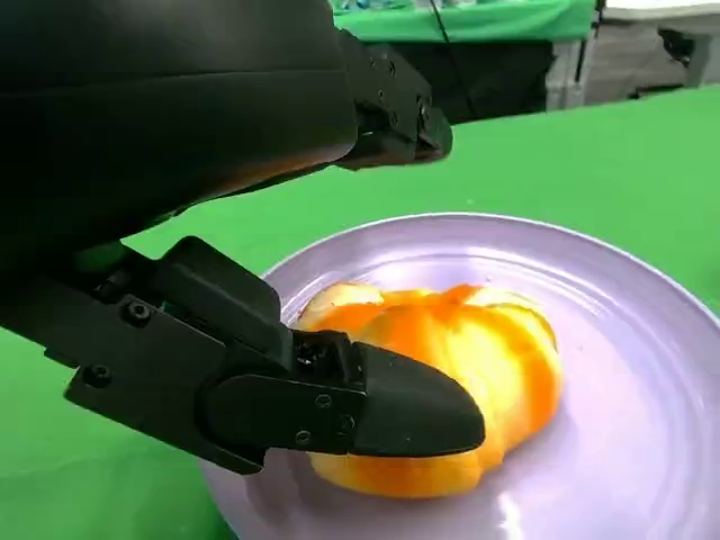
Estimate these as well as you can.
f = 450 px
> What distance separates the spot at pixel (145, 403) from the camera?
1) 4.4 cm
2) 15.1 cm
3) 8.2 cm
3
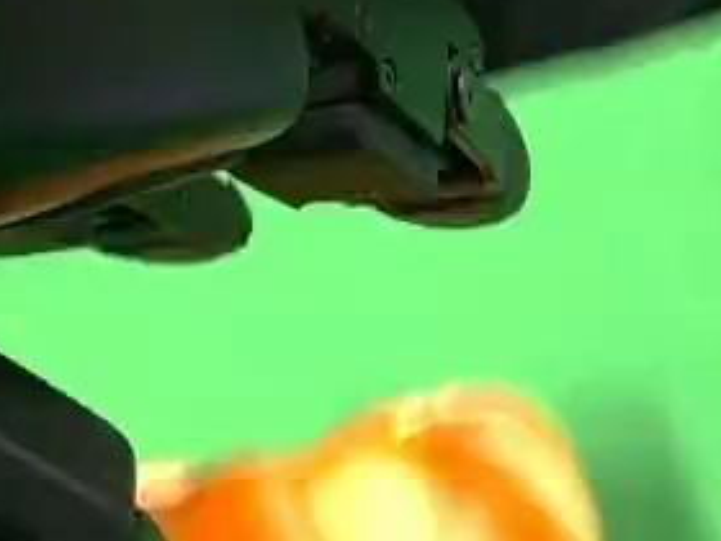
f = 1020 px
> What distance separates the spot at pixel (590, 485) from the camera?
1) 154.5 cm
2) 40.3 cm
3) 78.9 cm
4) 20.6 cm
4
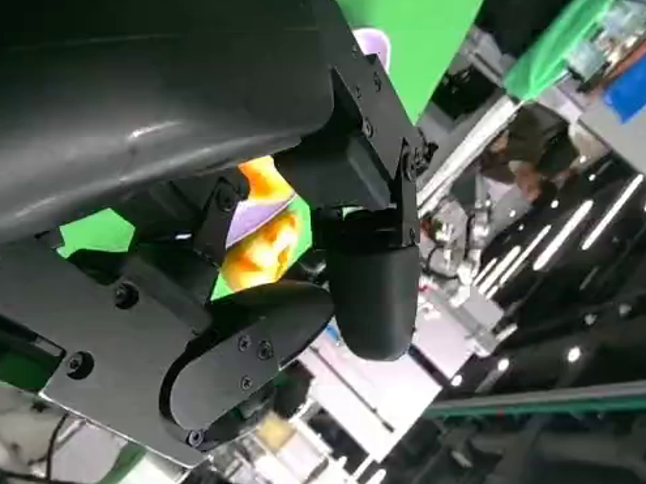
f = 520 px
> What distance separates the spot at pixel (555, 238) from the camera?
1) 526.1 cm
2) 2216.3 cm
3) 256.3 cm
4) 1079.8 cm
1
